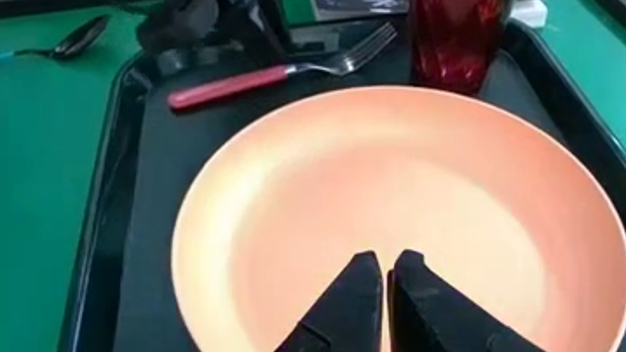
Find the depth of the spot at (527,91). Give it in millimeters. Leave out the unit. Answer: 435
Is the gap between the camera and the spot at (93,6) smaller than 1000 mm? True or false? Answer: true
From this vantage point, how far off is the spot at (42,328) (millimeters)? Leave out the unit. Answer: 312
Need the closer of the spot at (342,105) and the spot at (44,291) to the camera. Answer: spot at (44,291)
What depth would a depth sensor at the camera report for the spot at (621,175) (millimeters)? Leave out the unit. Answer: 348
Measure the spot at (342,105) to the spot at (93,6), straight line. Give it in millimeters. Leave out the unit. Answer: 317
